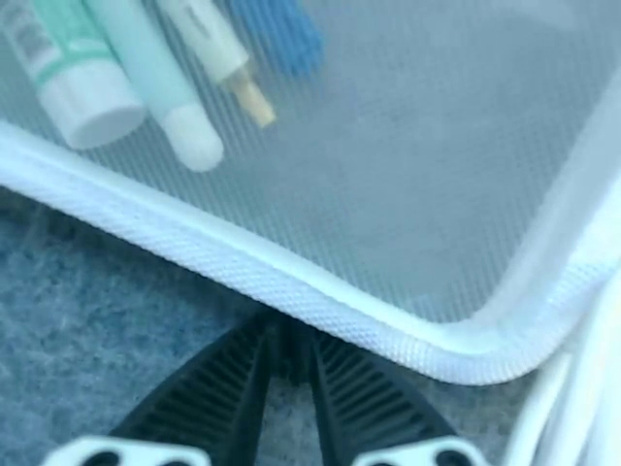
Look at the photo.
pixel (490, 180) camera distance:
11.1 cm
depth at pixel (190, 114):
10.6 cm
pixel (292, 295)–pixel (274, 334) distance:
1.1 cm
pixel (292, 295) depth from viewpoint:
10.3 cm
